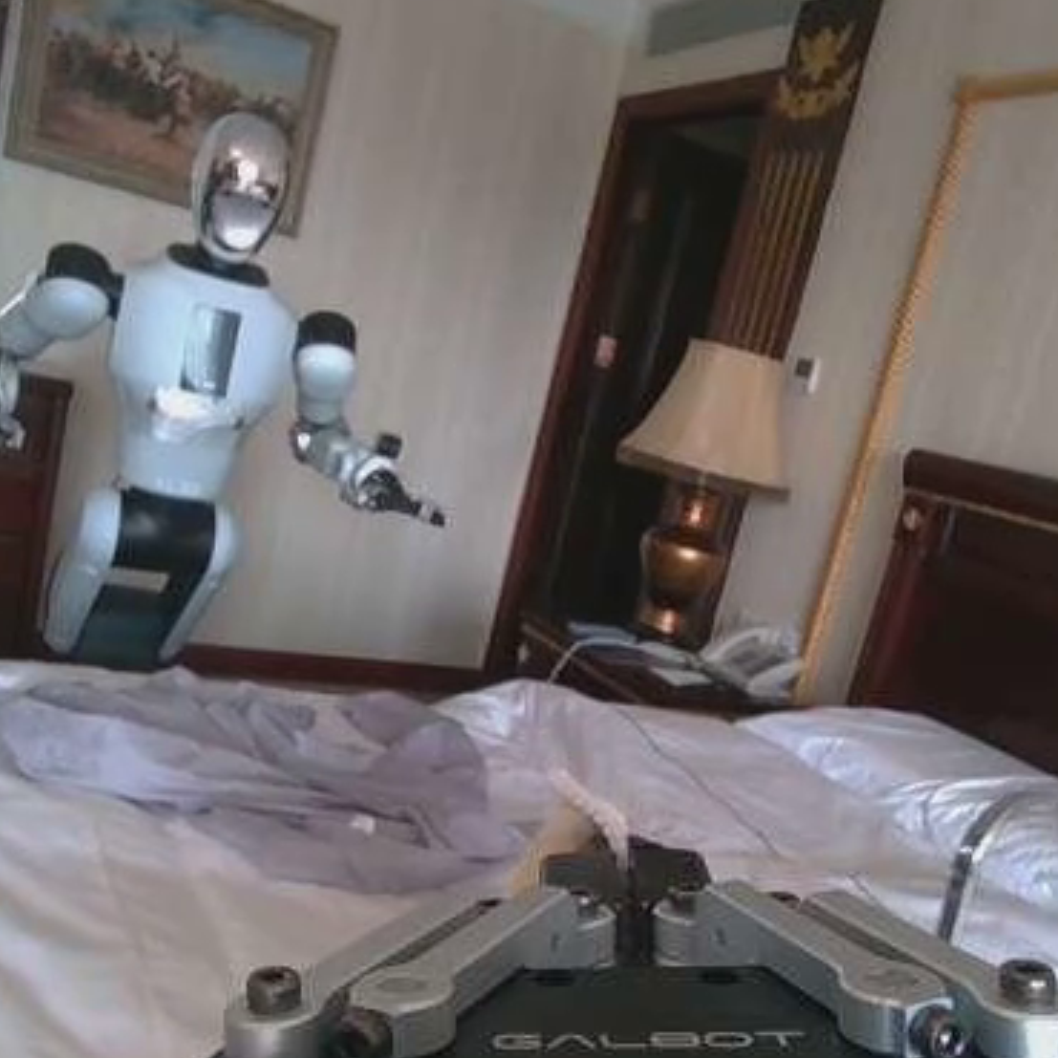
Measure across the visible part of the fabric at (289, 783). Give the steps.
True span ≈ 52.5 cm
Edges: (6, 753), (485, 804)
Apparent span = √((485 - 6)² + (804 - 753)²) = 482 px
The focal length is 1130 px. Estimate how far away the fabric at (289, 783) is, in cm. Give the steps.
Depth = focal length × true span / apparent span = 1130 × 52.5 / 482 = 123.1 cm
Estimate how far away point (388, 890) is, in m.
1.157
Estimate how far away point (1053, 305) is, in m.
2.236
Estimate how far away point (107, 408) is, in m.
3.277
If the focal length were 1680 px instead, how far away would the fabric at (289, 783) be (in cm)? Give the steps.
Depth = focal length × true span / apparent span = 1680 × 52.5 / 482 = 183.0 cm
